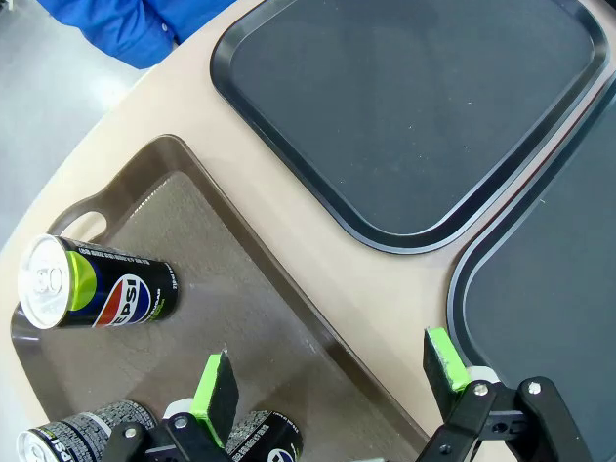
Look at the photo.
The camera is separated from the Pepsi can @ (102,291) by 7 in.
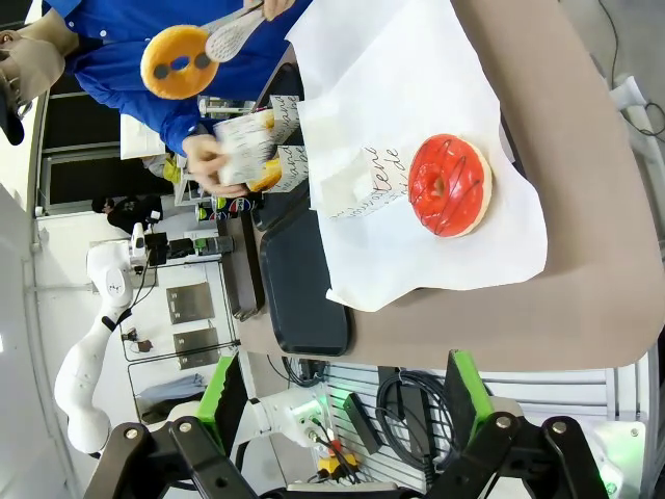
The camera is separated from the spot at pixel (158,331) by 155 in.
